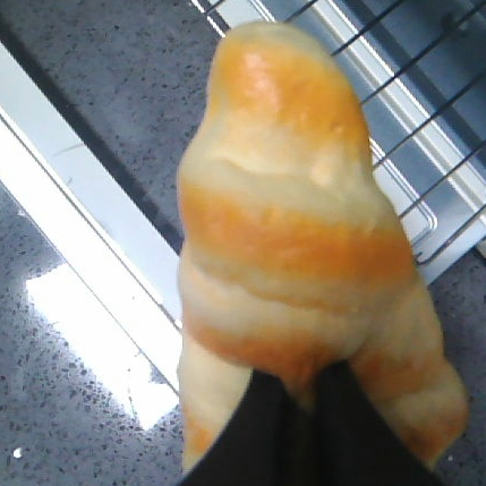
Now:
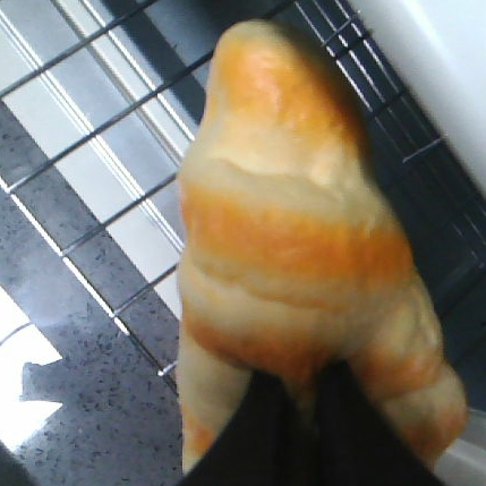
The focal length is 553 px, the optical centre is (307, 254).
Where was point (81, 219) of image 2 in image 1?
hidden
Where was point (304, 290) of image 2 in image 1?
moved
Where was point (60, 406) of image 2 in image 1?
hidden
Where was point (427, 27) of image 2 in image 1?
out of view
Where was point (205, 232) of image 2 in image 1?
moved
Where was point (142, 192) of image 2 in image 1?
hidden
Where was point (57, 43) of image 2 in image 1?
out of view
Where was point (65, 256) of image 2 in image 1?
hidden
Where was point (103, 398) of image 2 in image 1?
hidden
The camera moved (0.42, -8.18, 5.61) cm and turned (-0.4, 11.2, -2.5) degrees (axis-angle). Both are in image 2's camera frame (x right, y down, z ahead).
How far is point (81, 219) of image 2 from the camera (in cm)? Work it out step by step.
In image 1: hidden, so can't triangulate
Estimated depth ≈ 23.5 cm
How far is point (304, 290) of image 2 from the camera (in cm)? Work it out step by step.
In image 1: it moved, so can't triangulate
Estimated depth ≈ 10.6 cm
